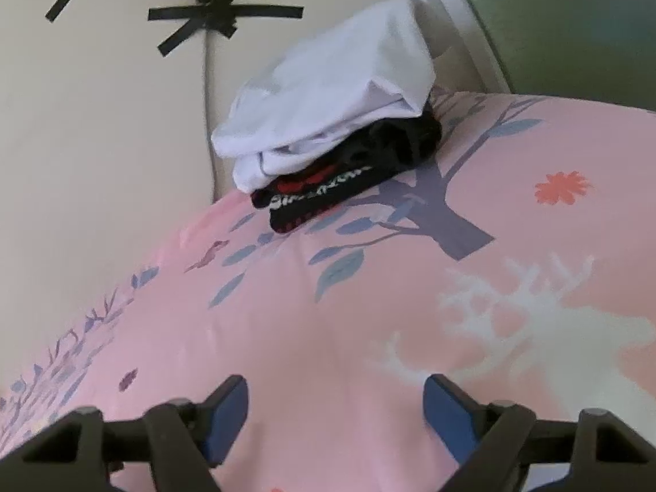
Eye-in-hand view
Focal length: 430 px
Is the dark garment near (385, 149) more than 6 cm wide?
nope
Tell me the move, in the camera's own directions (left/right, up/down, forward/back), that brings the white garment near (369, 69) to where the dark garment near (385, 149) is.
right by 1.4 cm; down by 4.9 cm; forward by 3.9 cm
